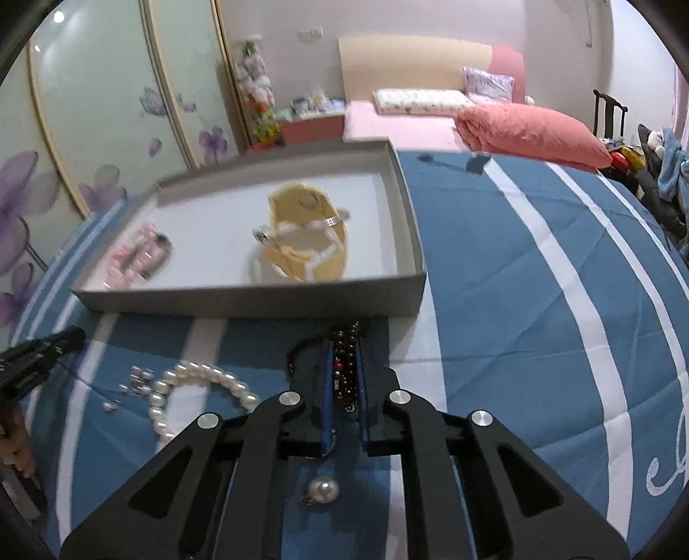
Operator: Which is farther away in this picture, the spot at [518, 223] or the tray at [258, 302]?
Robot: The spot at [518, 223].
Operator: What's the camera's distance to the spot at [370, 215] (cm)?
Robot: 22.1 centimetres.
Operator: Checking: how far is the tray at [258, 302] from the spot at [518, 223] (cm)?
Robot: 22.0 centimetres.
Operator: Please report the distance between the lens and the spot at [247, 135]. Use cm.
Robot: 192.5 centimetres.
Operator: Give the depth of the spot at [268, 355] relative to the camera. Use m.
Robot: 0.145 metres.
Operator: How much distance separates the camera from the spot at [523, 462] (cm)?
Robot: 4.4 centimetres.
